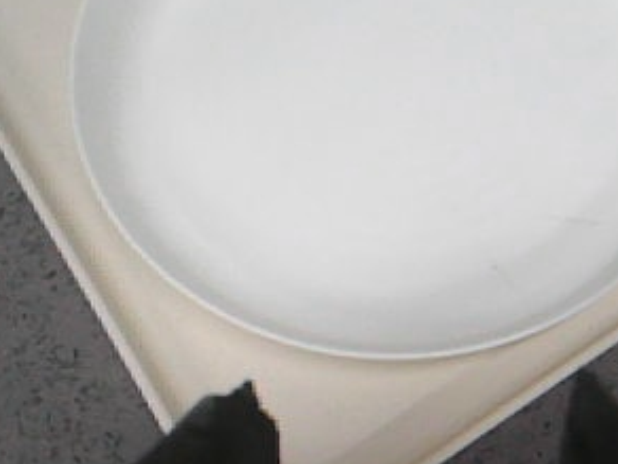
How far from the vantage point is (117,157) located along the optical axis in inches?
11.78

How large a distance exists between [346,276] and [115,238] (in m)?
0.066

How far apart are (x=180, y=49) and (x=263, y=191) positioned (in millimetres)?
55

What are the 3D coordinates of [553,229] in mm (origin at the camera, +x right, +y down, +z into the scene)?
(69, -1, 288)

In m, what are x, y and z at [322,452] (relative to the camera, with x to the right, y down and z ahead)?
(0.004, 0.057, 0.269)

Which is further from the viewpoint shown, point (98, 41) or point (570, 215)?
point (98, 41)

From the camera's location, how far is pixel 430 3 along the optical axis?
323mm

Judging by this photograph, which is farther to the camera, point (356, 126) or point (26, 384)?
point (356, 126)

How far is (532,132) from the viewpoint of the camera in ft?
0.987

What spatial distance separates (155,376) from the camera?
277 mm

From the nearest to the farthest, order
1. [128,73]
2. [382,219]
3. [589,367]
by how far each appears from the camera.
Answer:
[589,367]
[382,219]
[128,73]

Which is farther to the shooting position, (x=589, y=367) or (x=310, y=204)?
(x=310, y=204)

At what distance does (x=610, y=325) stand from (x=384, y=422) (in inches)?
2.65

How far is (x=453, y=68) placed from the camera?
0.312 m

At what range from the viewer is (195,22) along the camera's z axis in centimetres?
32.7

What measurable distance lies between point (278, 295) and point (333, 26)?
9.0cm

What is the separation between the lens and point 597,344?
27.1cm

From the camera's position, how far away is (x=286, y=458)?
0.885 feet

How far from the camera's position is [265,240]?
294 mm

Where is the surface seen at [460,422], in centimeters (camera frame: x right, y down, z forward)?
(4.0, 5.0, 26.9)

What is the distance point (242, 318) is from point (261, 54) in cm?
8.9

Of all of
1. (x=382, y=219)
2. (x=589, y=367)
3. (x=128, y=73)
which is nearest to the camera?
(x=589, y=367)

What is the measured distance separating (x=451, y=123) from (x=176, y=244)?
8.7 centimetres
